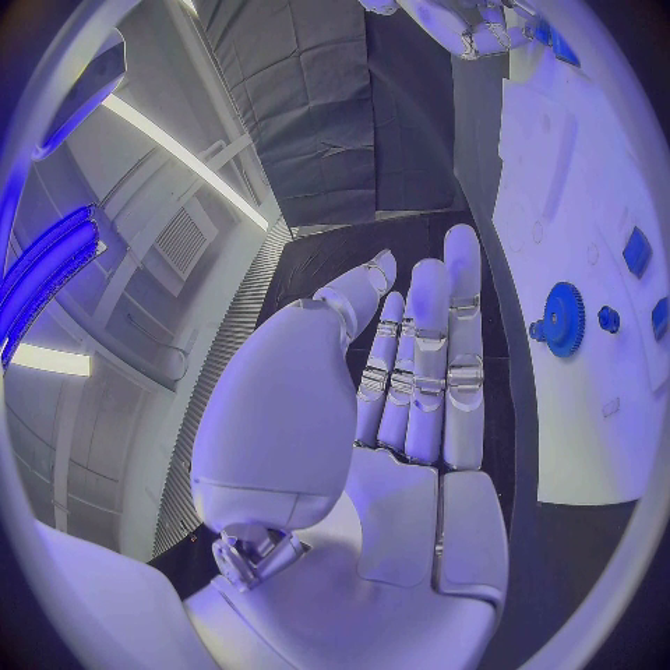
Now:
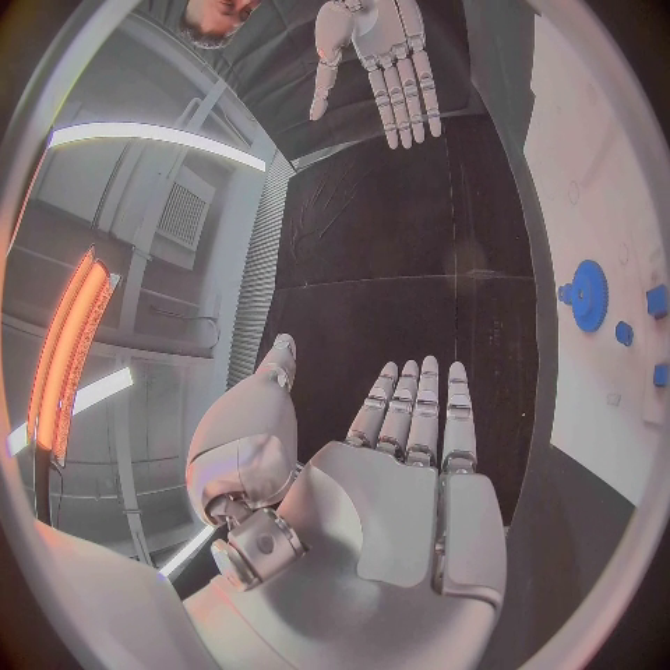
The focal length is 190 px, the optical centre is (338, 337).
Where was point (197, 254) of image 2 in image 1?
[185, 285]
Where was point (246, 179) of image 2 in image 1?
[247, 234]
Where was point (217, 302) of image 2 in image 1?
[192, 338]
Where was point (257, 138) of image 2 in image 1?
[266, 201]
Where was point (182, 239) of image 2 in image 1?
[175, 264]
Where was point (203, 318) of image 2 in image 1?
[174, 349]
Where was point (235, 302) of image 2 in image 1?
[209, 343]
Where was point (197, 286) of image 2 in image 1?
[177, 316]
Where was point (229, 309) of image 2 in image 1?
[203, 348]
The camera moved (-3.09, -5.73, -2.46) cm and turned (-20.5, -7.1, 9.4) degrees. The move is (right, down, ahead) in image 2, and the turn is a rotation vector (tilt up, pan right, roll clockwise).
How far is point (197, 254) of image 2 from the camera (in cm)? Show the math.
In image 1: (185, 285)
Lens distortion: too large to triangulate
Estimated depth ≈ 148.5 cm
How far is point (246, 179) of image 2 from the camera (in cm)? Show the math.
In image 1: (247, 234)
Lens distortion: too large to triangulate
Estimated depth ≈ 159.9 cm
